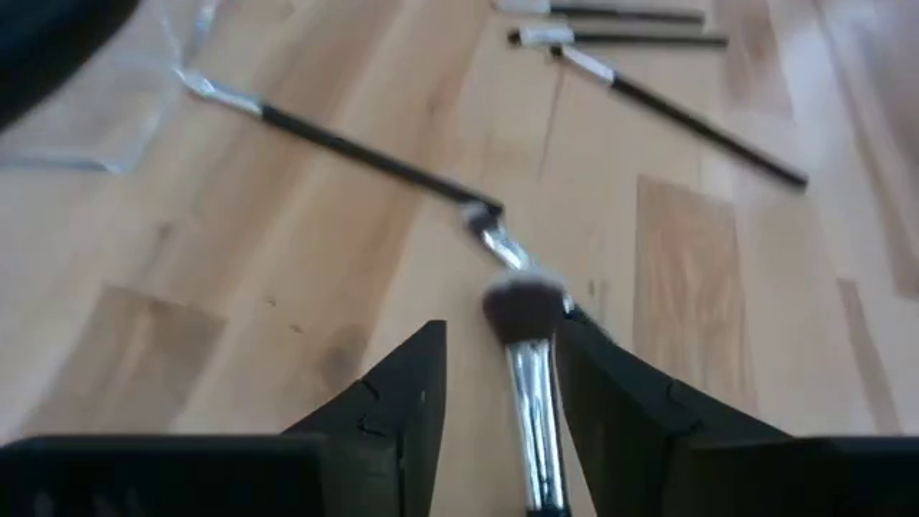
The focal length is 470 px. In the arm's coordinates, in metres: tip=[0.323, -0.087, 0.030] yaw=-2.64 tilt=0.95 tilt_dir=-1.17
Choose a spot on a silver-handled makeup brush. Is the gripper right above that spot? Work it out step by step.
Silver-handled makeup brush: pixel (530, 365)
Spot straight below the gripper: (473, 406)
Error right in the picture ≈ 0.019 m
Error up in the picture ≈ 0.012 m
Picture right, in the arm's axes = (cos(yaw), sin(yaw)) = (cos(-2.64), sin(-2.64)) = (-0.877, -0.481)
Picture up, in the arm's axes = (-sin(yaw), cos(yaw)) = (0.481, -0.877)
Move = error right × picture right + error up × picture up = 0.019 × (-0.877, -0.481) + 0.012 × (0.481, -0.877) = (-0.011, -0.020) m
Goal = tip + move = (0.323, -0.087) + (-0.011, -0.020) = (0.312, -0.107) m
Distance to move = √((-0.011)² + (-0.020)²) = 0.023 m
Lined up (within 0.02 m)? 0.023 ≥ 0.02, so no
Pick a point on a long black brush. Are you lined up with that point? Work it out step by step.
Long black brush: pixel (345, 144)
Spot straight below the gripper: (473, 406)
Error right in the picture ≈ -0.054 m
Error up in the picture ≈ 0.101 m
Picture right, in the arm's axes = (cos(yaw), sin(yaw)) = (cos(-2.64), sin(-2.64)) = (-0.877, -0.481)
Picture up, in the arm's axes = (-sin(yaw), cos(yaw)) = (0.481, -0.877)
Move = error right × picture right + error up × picture up = -0.054 × (-0.877, -0.481) + 0.101 × (0.481, -0.877) = (0.096, -0.063) m
Goal = tip + move = (0.323, -0.087) + (0.096, -0.063) = (0.419, -0.150) m
Distance to move = √(0.096² + (-0.063)²) = 0.115 m
Lined up (within 0.02 m)? 0.115 ≥ 0.02, so no
